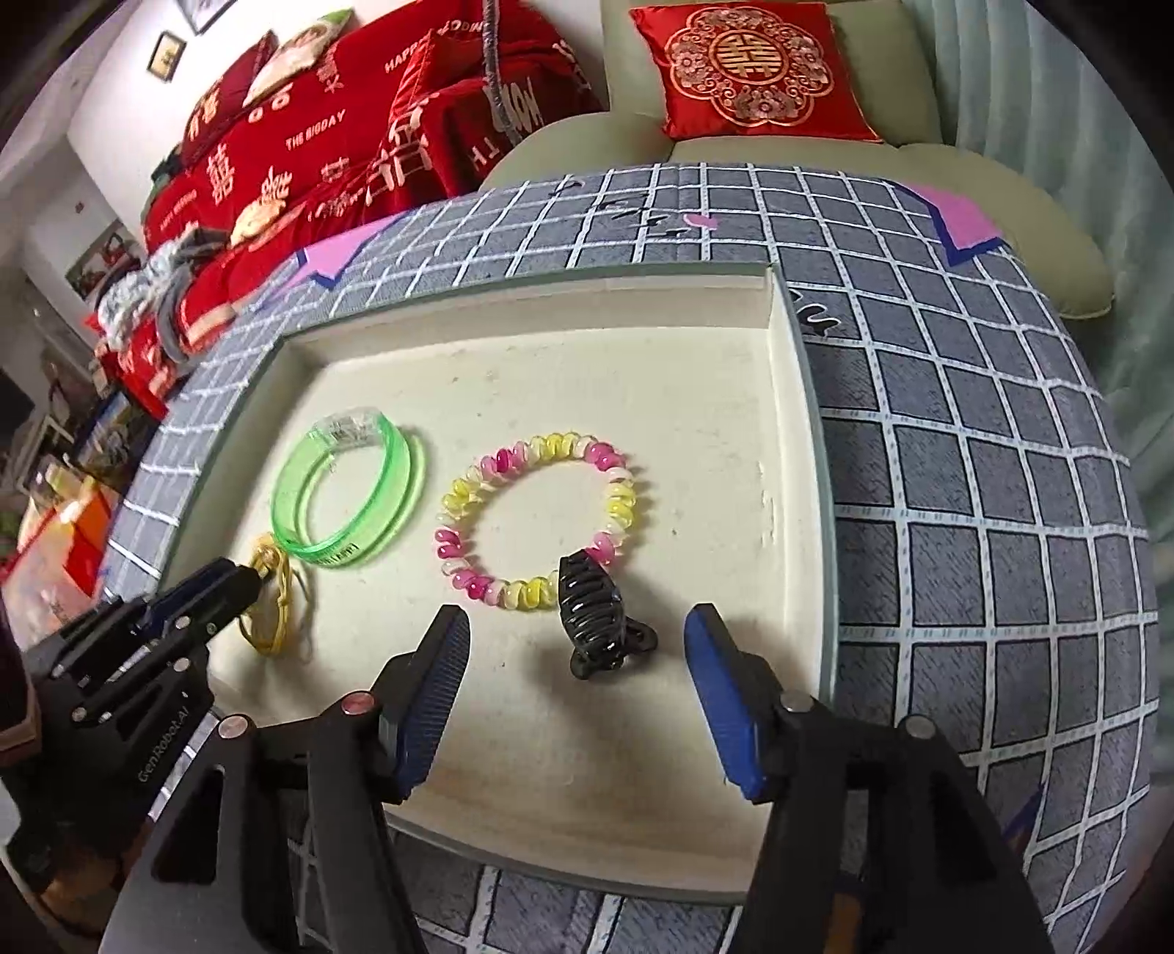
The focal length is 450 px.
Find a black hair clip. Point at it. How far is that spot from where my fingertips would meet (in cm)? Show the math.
Where the fingertips would meet: pixel (578, 626), depth ≈ 12.9 cm
Black hair clip: pixel (605, 637), depth ≈ 11.8 cm
Ahead = object depth - fingertip depth = 11.8 - 12.9 = -1.1 cm
Right of the fingertips ≈ 0.7 cm
Down from the fingertips ≈ 0.0 cm
Straight-line distance = sqrt(ahead^2 + right^2 + down^2) = sqrt((-1.1)^2 + 0.7^2 + 0.0^2) = 1.3 cm
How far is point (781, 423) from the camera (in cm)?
15.6
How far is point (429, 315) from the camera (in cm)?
21.1
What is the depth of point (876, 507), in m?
0.13
